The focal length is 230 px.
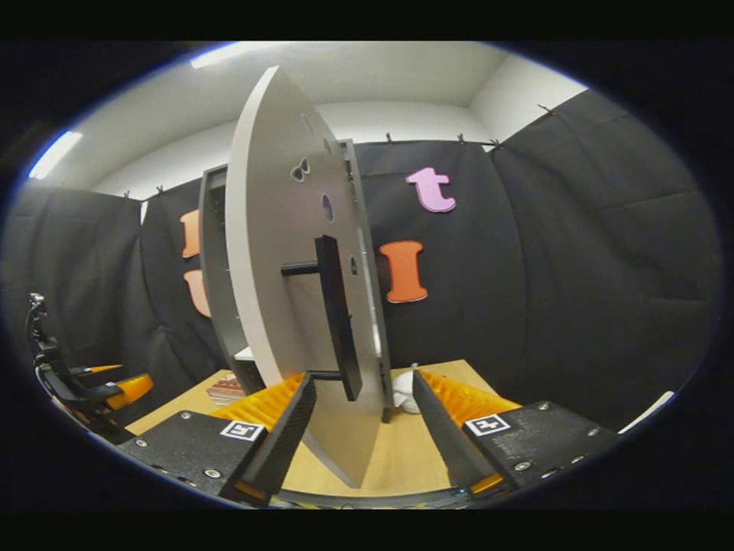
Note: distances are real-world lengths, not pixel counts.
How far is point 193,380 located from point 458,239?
5.479 ft

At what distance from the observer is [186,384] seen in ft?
2.938

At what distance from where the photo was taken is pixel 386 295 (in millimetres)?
940

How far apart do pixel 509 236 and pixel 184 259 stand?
156.1 centimetres

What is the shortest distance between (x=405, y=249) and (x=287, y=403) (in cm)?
85.8

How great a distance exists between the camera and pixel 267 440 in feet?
0.201

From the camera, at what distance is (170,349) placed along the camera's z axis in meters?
0.869

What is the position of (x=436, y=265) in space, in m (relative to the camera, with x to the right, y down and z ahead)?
(0.280, -0.050, 0.901)

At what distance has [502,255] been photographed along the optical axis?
85.2 cm

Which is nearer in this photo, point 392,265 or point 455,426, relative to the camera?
point 455,426

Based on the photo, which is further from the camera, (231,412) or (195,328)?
(195,328)

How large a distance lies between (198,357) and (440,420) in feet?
4.607

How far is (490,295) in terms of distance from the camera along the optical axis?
87.5 centimetres

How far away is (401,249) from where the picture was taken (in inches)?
35.98

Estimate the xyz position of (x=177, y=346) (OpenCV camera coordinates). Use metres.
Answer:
(-1.085, 0.430, 0.900)

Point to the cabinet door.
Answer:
[293,306]

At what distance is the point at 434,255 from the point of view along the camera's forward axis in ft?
2.950

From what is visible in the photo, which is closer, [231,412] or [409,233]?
[231,412]
